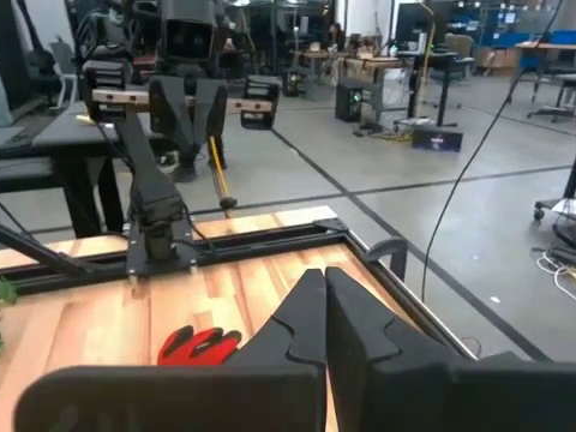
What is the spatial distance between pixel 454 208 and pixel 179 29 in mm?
3025

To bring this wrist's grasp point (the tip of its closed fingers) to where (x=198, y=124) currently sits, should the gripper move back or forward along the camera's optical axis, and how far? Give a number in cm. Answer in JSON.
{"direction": "forward", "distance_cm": 23.0}

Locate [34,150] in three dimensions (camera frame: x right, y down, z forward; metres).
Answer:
(-0.725, -0.187, 1.095)

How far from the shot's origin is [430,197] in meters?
3.194

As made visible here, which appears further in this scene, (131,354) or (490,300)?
(490,300)

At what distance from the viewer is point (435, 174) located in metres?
3.650

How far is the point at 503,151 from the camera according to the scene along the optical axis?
167.23 inches

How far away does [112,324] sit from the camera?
58.6 cm

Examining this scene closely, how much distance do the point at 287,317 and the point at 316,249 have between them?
0.720 metres

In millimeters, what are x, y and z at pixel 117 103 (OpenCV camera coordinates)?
(-163, -107, 367)

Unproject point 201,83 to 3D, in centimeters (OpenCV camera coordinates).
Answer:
(-8.0, -12.2, 35.7)

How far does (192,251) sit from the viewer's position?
732 mm

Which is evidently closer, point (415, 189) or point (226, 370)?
point (226, 370)

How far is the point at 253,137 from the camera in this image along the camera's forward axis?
4834 mm

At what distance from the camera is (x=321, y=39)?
606.9 centimetres

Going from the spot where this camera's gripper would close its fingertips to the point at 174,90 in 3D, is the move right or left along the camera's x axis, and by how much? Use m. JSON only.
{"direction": "left", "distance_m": 0.111}

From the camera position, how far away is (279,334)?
2.61 inches

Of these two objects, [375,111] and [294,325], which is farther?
[375,111]

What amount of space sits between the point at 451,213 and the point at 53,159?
2.680 metres

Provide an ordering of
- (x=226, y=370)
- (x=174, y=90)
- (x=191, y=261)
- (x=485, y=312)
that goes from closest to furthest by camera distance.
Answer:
(x=226, y=370) < (x=174, y=90) < (x=191, y=261) < (x=485, y=312)

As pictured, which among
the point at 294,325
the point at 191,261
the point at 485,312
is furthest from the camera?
the point at 485,312

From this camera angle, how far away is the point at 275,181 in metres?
3.504

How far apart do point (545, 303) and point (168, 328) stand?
2.068 meters

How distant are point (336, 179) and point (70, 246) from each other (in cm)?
294.4

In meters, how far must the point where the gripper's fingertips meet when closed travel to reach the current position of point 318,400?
0.074

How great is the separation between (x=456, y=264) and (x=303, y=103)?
15.533 feet

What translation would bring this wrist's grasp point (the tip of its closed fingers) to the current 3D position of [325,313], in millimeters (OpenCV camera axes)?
(-2, 0, -32)
